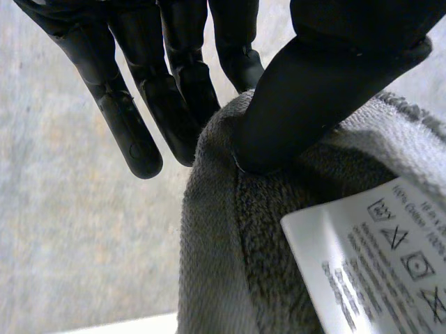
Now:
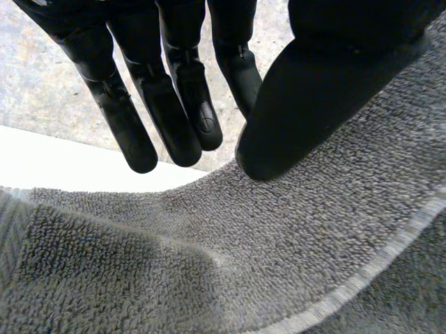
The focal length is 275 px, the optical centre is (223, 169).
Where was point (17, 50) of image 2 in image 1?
[94, 254]
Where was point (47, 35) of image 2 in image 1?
[115, 232]
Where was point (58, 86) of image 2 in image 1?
[134, 271]
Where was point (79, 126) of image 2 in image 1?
[160, 299]
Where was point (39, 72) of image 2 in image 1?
[116, 266]
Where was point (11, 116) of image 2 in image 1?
[101, 314]
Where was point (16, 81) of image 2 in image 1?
[99, 281]
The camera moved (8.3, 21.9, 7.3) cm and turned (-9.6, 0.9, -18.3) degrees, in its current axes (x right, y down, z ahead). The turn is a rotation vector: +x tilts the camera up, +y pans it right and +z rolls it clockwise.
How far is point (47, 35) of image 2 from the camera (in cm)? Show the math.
Match in image 1: (115, 232)
Lens distortion: small
Without the rotation = (115, 232) rotated by (9.6, -0.9, 18.3) degrees = (105, 149)
Shift in y = 149 - 35 = 114 px
Pixels from centre = 149 - 169 = -20 px
Depth = (focal length · move down - pixels from centre · move ahead) / shift = (275 · 21.9 - (-20) · 7.3) / 114 = (6022.5 - (-146)) / 114 = 6168.5 / 114 = 54.1 cm
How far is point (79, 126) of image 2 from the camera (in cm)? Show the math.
Match in image 1: (160, 299)
Lens distortion: small
Without the rotation = (160, 299) rotated by (9.6, -0.9, 18.3) degrees = (130, 222)
Shift in y = 222 - 126 = 96 px
Pixels from centre = 222 - 169 = 53 px
Depth = (focal length · move down - pixels from centre · move ahead) / shift = (275 · 21.9 - 53 · 7.3) / 96 = (6022.5 - 386.9) / 96 = 5635.6 / 96 = 58.7 cm
